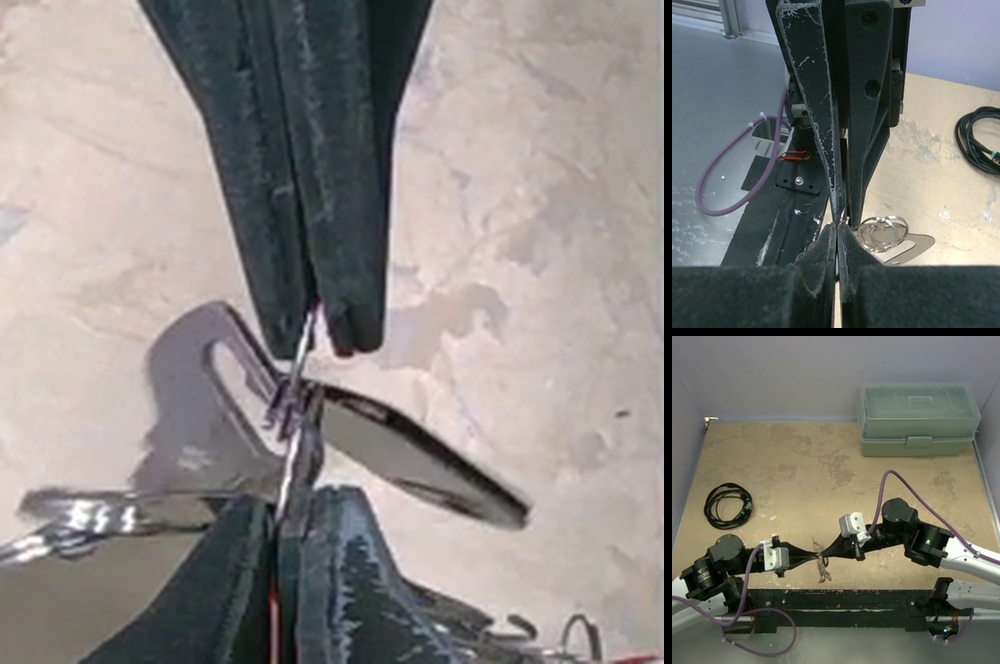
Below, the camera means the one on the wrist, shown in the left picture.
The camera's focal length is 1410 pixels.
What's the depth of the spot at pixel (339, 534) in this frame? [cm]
Close to 13.0 cm.
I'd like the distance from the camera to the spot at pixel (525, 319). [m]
Depth: 0.455 m.
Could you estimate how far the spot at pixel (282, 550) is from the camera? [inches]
Somewhere near 5.0 in.
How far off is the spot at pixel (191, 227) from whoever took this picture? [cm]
51.1 cm or so.
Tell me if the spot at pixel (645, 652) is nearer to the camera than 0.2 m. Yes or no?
no
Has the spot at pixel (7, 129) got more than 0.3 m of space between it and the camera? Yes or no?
yes
